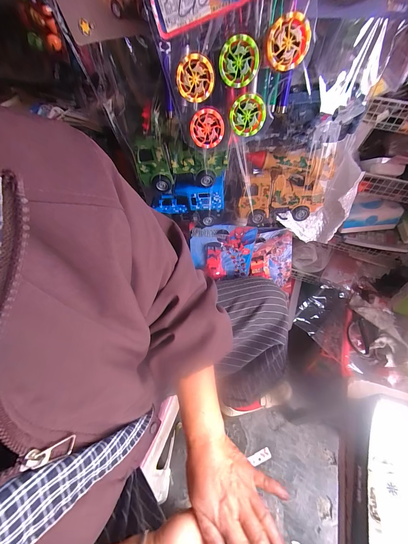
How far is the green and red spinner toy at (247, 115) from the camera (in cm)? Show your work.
Edge pixels: (247, 92), (247, 137)
True size ≈ 5.3 cm
Size in the image = 137 − 92 = 45 px
Focal length ≈ 230 px
Distance = focal length × true size / size in the image = 230 × 5.3 / 45 = 27.1 cm
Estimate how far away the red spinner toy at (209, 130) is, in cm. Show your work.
Edge pixels: (207, 107), (207, 149)
True size ≈ 5.2 cm
Size in the image = 149 − 107 = 42 px
Distance = focal length × true size / size in the image = 230 × 5.2 / 42 = 28.5 cm
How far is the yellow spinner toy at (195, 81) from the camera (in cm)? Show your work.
Edge pixels: (195, 53), (195, 103)
True size ≈ 5.6 cm
Size in the image = 103 − 53 = 50 px
Distance = focal length × true size / size in the image = 230 × 5.6 / 50 = 25.8 cm
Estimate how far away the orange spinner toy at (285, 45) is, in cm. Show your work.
Edge pixels: (288, 12), (288, 71)
True size ≈ 5.9 cm
Size in the image = 71 − 12 = 59 px
Distance = focal length × true size / size in the image = 230 × 5.9 / 59 = 23.0 cm
